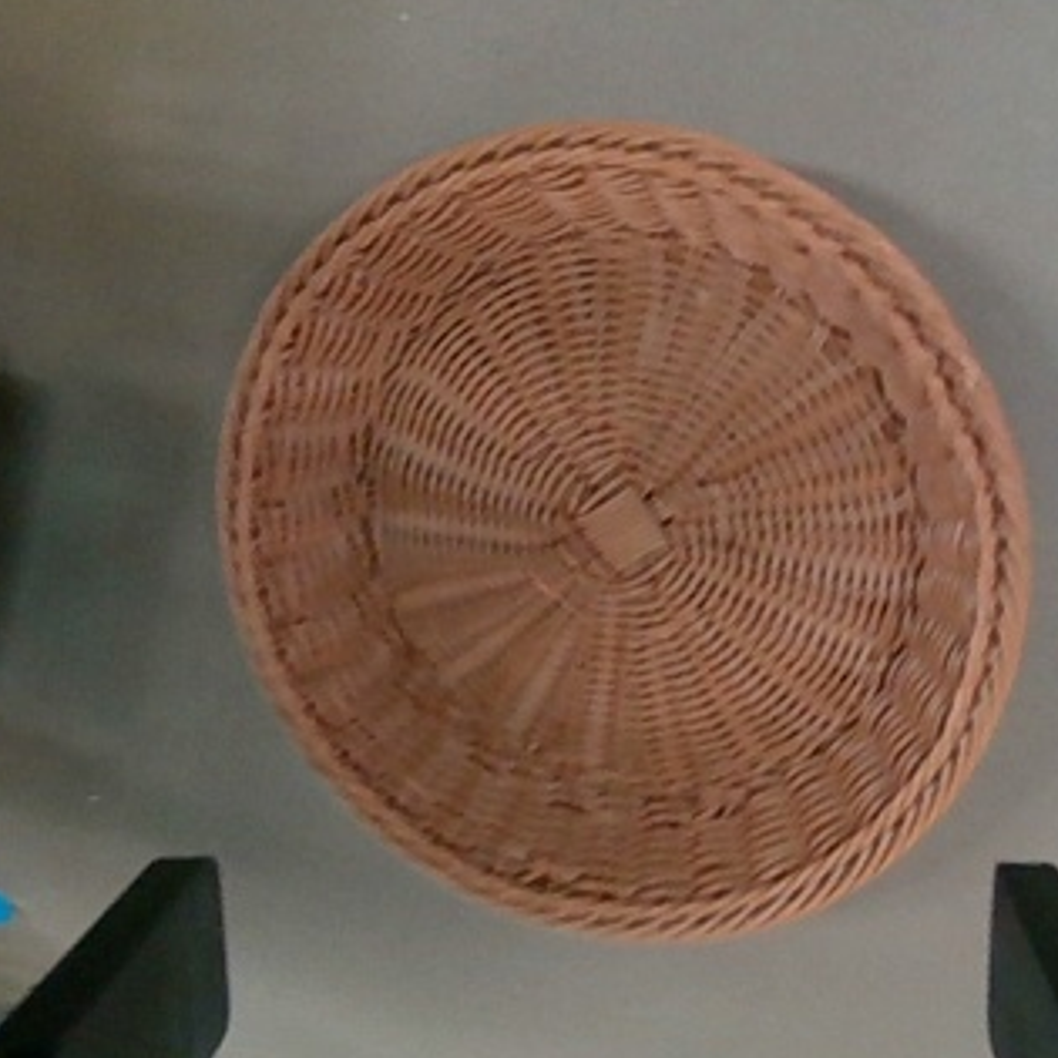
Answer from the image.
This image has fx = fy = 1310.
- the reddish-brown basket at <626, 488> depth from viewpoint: 48.4cm
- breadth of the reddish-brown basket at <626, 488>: 28.9cm
